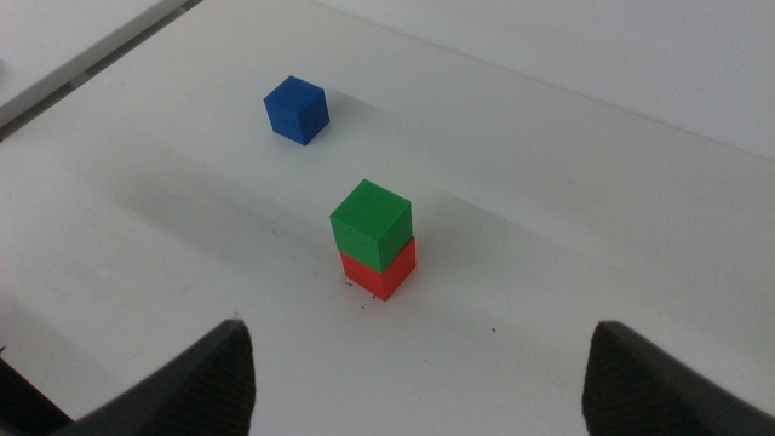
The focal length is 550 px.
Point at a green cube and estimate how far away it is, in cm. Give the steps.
Pixel: (372, 216)
Edge pixels: (339, 205), (405, 243)
Span in the image = sqrt((405 - 339)^2 + (243 - 205)^2) = 76 px
Real span: about 6.8 cm
Distance from the camera = focal length * real span / span in the image = 550 * 6.8 / 76 = 49.2 cm
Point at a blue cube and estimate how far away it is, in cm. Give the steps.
Pixel: (297, 108)
Edge pixels: (275, 88), (319, 130)
Span in the image = sqrt((319 - 275)^2 + (130 - 88)^2) = 61 px
Real span: about 6.8 cm
Distance from the camera = focal length * real span / span in the image = 550 * 6.8 / 61 = 61.3 cm
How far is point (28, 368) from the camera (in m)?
0.503
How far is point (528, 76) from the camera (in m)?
0.697
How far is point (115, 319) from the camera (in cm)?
52.8
